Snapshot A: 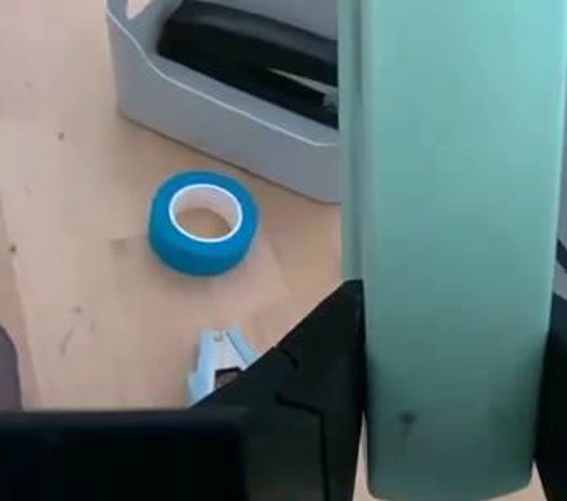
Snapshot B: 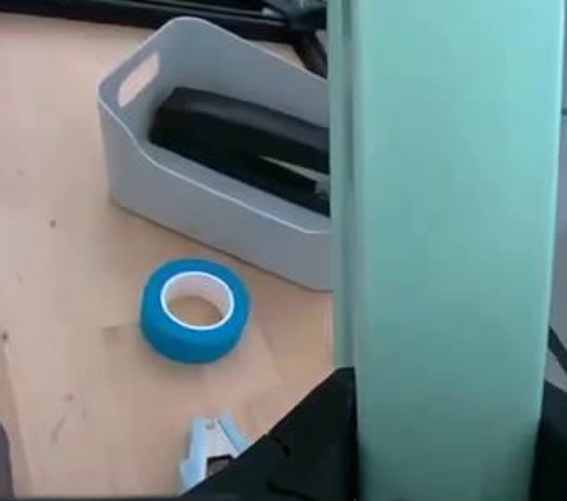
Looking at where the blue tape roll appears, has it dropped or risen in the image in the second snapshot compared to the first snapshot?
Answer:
dropped
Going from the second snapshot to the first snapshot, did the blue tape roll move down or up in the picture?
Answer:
up
